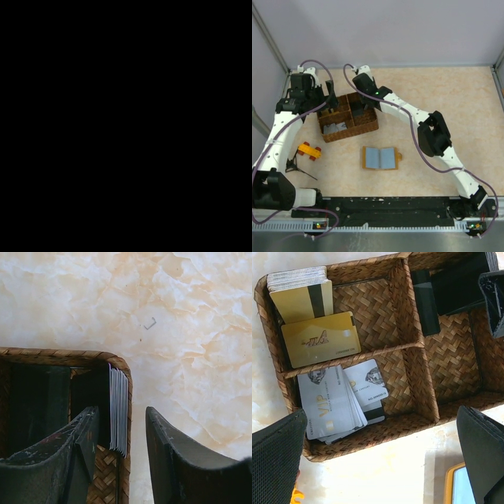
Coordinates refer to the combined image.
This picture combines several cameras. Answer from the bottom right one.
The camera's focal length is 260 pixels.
Would the credit cards at 331,401 be farther from the viewpoint than the spot at pixel 382,486? Answer: nope
ok so the spot at pixel 478,298 and the spot at pixel 266,444, which one is further away from the camera in this shot Answer: the spot at pixel 478,298
What's the z-distance of the spot at pixel 502,389 from the camera? A rough figure will do. Answer: approx. 33 cm
